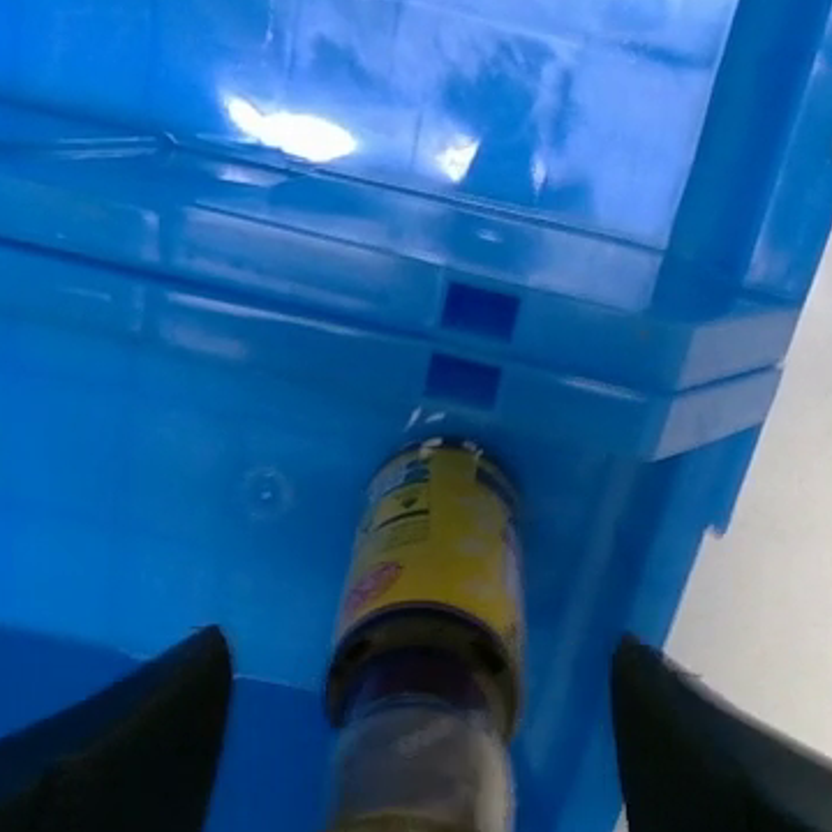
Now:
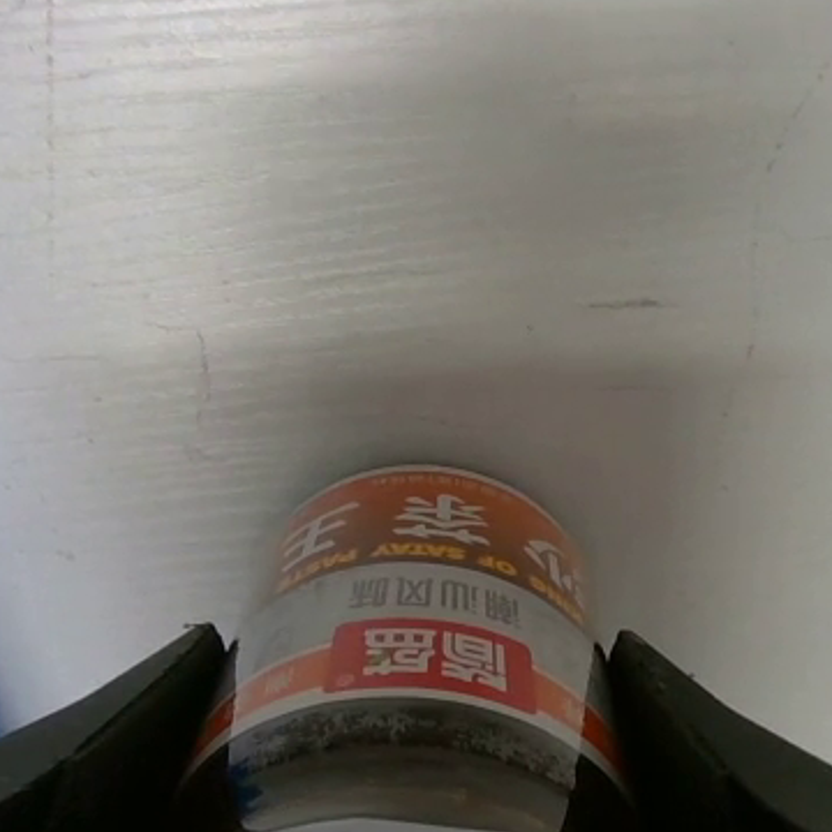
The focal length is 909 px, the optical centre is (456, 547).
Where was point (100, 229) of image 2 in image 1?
out of view
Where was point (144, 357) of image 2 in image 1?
out of view
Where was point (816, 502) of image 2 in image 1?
out of view
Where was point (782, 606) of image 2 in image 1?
out of view
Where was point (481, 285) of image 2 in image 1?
out of view
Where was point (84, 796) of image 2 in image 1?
on the gripper
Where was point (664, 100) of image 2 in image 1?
out of view
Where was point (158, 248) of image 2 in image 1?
out of view
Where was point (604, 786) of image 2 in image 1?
on the gripper
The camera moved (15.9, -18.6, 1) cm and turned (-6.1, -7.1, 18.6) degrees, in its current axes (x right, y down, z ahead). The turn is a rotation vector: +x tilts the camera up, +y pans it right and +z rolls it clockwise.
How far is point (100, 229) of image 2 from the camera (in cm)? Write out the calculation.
Same point in image 1: out of view, so can't triangulate
Depth ≈ 13.8 cm
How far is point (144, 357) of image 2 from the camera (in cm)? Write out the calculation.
Same point in image 1: out of view, so can't triangulate
Depth ≈ 14.8 cm
